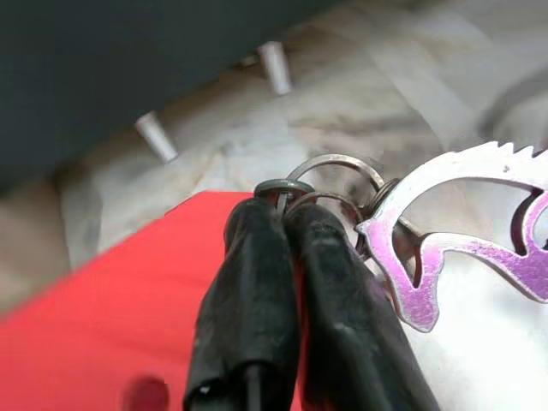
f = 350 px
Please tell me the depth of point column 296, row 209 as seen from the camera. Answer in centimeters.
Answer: Estimated at 8.7 cm.
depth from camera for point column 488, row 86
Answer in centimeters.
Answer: I'd estimate 84.2 cm.
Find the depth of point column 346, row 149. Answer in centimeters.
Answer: About 85.8 cm from the camera.
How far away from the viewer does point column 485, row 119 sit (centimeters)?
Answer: Maybe 79.9 cm.
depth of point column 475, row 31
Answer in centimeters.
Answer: Depth: 96.5 cm.
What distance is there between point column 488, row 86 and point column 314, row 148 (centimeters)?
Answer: Roughly 45.4 cm.
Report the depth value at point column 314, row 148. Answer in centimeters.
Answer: Looks like 89.2 cm.
